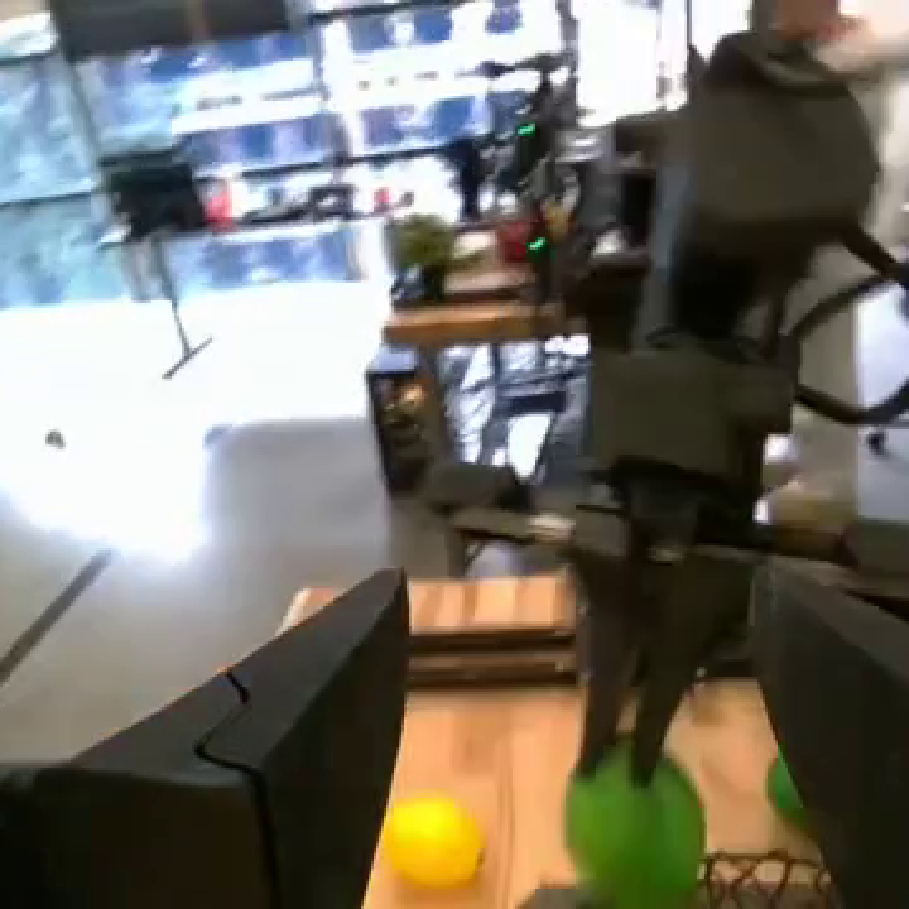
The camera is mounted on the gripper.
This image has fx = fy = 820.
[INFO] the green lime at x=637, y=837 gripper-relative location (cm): right: 3.8; down: 17.0; forward: 13.3
